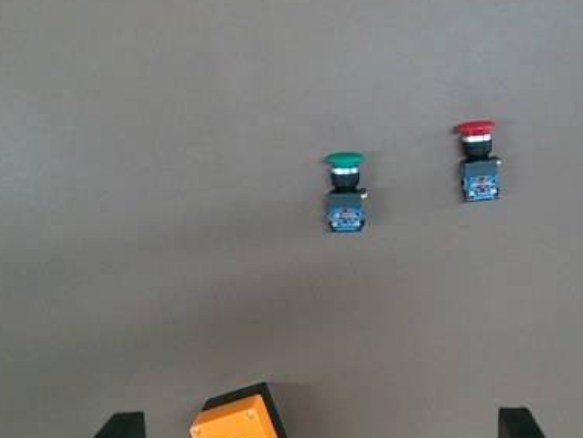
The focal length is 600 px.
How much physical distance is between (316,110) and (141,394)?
0.374 meters

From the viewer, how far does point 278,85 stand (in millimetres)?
617

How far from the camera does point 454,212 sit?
24.12 inches

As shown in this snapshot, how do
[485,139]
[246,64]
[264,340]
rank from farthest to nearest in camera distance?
[264,340], [246,64], [485,139]

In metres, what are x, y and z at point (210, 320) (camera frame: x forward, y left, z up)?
(0.673, 0.087, -0.110)

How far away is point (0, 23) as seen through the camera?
0.650 m

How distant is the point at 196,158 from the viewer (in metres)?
0.644

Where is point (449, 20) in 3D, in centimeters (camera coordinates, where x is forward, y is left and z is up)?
(58.0, -15.8, 19.9)

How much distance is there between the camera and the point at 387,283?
2.088 feet

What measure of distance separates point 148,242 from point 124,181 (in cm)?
7.1

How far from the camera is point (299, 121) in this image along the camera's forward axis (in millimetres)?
621

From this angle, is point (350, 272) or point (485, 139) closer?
point (485, 139)

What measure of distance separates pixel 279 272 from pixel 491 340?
0.240m

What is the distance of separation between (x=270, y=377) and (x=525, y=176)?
0.352 meters

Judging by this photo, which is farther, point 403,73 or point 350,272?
point 350,272

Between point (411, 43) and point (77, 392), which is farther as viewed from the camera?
point (77, 392)

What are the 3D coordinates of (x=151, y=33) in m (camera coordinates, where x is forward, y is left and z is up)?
(0.628, 0.142, 0.191)

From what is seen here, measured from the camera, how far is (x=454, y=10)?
57.8cm

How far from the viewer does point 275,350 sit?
2.191 ft

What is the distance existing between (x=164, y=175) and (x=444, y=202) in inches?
11.74

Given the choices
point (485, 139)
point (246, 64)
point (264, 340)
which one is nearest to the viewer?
point (485, 139)

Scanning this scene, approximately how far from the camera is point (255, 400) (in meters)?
0.638

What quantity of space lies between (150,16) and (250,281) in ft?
0.968
